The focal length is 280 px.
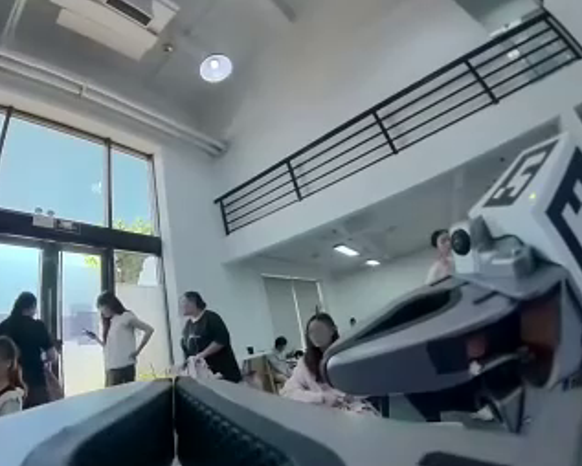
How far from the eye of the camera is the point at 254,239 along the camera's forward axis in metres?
4.654

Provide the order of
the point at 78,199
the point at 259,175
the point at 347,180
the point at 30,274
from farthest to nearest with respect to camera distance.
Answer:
the point at 259,175
the point at 347,180
the point at 78,199
the point at 30,274

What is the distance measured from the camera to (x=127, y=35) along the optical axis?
2.905 metres

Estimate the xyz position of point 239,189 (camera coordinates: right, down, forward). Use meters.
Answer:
(-0.891, -0.787, 4.977)

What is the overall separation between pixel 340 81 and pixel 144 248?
159.41 inches

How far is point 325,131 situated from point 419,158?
1.449 m

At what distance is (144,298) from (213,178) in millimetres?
2881

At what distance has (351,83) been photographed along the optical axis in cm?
432.2

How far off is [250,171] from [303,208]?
1323 mm

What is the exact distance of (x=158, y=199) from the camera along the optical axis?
13.570 ft

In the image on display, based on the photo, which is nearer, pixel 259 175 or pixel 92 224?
pixel 92 224

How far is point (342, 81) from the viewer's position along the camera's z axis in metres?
4.389

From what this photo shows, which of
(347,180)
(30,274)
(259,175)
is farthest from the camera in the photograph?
(259,175)

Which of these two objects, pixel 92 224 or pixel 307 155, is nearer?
pixel 92 224

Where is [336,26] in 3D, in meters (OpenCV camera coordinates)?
(1.047, -3.516, 4.507)

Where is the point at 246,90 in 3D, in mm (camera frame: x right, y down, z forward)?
(-708, -2818, 5233)

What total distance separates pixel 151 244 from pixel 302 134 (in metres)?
2.993

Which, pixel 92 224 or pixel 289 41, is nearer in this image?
pixel 92 224

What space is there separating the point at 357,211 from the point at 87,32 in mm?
4415

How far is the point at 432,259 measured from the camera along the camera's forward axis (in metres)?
7.459

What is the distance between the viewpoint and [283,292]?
641.1cm

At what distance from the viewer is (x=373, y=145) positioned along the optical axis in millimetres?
4084

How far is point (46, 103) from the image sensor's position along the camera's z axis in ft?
8.555
